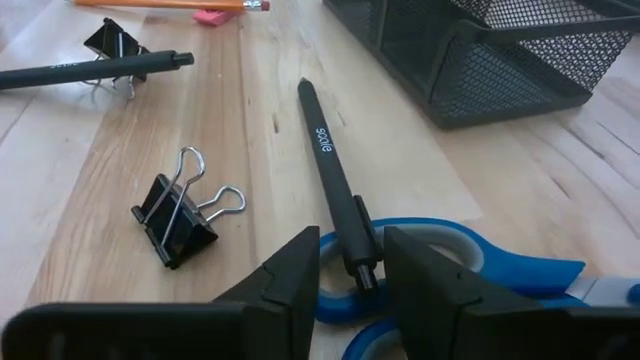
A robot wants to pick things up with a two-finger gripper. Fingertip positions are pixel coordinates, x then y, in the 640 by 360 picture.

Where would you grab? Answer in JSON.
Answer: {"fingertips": [[148, 177], [219, 262]]}

